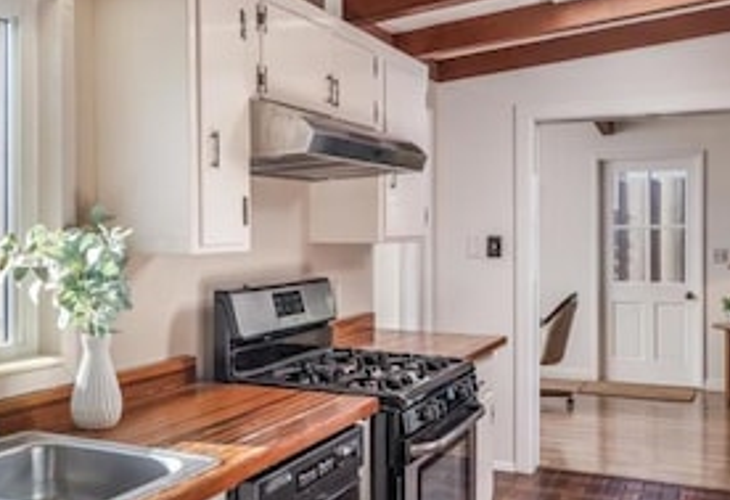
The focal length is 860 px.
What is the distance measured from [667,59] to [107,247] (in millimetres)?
3532

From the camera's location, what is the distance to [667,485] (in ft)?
15.1

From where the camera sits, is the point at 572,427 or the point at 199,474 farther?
the point at 572,427

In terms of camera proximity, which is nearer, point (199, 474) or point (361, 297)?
point (199, 474)

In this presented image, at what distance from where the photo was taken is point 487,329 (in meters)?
4.95

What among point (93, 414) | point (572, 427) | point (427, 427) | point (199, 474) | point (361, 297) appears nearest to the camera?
point (199, 474)

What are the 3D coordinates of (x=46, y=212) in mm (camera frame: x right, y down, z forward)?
(-857, -97, 2294)

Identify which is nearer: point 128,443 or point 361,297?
point 128,443

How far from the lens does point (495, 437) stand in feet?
15.9

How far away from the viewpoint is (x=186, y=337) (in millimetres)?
2780

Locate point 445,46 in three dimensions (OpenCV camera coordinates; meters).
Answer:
(0.41, -1.03, 4.51)

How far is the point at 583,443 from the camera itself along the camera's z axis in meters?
5.53

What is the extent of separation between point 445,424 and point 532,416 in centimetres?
232

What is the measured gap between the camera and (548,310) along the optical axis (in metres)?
7.74

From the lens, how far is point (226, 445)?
1.93m

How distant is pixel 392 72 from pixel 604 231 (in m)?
4.51

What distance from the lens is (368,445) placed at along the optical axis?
2.38 metres

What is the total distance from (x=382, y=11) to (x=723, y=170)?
15.2 feet

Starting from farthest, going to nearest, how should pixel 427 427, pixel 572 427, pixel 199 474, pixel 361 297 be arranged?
pixel 572 427 → pixel 361 297 → pixel 427 427 → pixel 199 474

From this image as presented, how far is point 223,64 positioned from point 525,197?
2.78 m

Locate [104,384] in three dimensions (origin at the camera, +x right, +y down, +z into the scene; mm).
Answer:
(-644, 334, 2091)

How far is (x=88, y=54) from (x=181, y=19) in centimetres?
31

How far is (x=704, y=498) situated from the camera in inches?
173
